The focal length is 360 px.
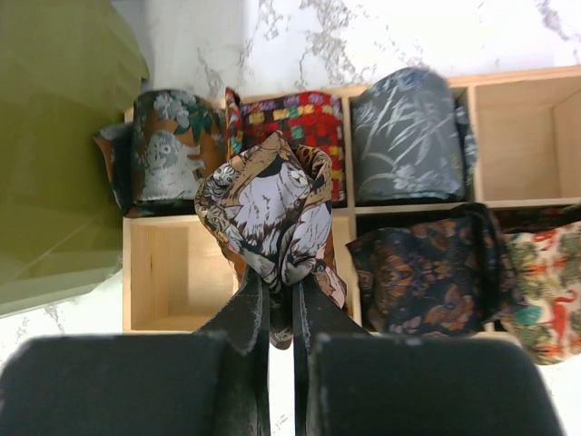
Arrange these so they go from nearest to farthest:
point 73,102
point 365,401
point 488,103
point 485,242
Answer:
1. point 365,401
2. point 485,242
3. point 73,102
4. point 488,103

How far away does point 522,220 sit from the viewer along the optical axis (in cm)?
22.2

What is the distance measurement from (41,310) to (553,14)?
1.559 ft

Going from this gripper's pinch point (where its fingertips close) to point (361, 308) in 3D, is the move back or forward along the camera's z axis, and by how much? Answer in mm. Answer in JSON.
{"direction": "forward", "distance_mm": 70}

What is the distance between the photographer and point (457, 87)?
8.46 inches

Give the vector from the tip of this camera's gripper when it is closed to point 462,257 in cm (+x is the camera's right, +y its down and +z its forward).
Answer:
(9.4, 0.0, 3.9)

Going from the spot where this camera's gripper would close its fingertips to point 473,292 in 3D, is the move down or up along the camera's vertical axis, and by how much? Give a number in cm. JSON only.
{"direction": "down", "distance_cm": 1.9}

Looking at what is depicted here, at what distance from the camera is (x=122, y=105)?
258 mm

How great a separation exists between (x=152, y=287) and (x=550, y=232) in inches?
9.85

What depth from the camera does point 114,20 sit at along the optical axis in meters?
0.260

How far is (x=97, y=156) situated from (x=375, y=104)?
6.93 inches

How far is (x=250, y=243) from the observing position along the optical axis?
0.371 ft

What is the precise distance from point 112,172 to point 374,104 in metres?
0.164

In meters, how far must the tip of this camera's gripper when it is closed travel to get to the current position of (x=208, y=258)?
0.151

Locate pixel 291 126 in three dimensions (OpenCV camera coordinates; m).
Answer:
(0.002, -0.054, 0.207)

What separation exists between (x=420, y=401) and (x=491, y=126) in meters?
0.280

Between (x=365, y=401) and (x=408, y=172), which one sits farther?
(x=408, y=172)

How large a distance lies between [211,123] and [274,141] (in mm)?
114

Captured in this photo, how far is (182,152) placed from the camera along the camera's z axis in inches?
8.33

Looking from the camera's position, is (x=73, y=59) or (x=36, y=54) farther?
(x=73, y=59)

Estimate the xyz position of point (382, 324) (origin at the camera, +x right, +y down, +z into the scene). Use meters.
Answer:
(0.052, 0.058, 0.195)

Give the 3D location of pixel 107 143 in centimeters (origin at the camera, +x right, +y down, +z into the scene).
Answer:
(-11.0, -4.5, 21.4)

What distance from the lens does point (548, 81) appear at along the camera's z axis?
0.213m

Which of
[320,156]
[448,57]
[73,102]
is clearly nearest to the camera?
[320,156]

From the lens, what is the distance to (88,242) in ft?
0.742

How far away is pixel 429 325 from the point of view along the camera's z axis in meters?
0.186

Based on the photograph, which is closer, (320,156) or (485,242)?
(320,156)
